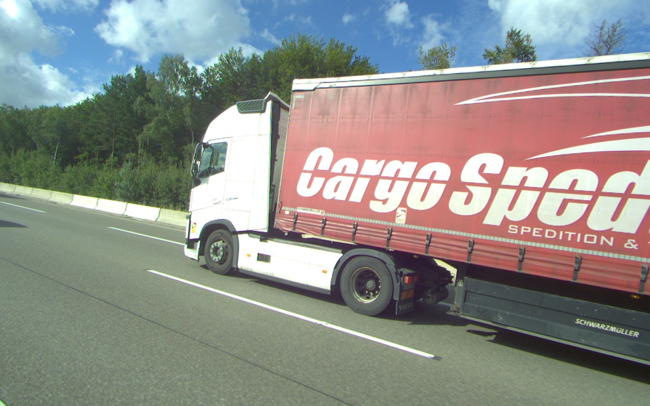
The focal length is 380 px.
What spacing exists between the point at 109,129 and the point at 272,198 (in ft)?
233

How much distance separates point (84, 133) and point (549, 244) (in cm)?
8187

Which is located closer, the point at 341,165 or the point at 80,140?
the point at 341,165

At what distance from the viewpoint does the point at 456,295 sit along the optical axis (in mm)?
7020

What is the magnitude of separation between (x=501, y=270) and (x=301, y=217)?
3.97 m

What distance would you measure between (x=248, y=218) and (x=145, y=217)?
17.4 meters

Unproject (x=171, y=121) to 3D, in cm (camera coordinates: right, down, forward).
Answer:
(-2315, -1174, 5778)

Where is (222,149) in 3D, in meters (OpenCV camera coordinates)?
(-2.17, -1.09, 8.11)

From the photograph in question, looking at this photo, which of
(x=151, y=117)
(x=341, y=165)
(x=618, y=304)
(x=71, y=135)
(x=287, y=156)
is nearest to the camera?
(x=618, y=304)

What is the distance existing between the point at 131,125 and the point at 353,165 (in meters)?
63.3

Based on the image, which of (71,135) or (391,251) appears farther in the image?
(71,135)

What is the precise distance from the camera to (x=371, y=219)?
21.0ft

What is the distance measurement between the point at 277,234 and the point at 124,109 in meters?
62.4

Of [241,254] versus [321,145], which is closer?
[321,145]

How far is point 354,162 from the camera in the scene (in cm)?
672

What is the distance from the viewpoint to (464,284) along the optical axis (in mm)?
5906

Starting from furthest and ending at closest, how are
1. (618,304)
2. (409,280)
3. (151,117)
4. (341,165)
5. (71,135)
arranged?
1. (71,135)
2. (151,117)
3. (341,165)
4. (409,280)
5. (618,304)

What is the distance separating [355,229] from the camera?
6540 mm

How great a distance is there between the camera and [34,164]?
70.8 meters

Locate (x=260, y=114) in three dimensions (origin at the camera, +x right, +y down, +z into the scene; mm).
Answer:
(-1374, -1816, 8214)

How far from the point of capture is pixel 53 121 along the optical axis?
76.9 metres

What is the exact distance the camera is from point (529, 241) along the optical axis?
5.10 m

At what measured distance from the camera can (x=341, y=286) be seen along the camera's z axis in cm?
662
